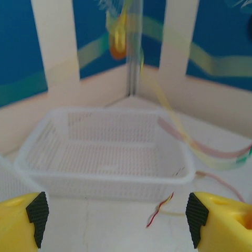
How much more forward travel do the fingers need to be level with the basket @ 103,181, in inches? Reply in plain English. For the fingertips to be even with the basket @ 103,181, the arm must advance 8.6 inches.
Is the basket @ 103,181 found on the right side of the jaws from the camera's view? no
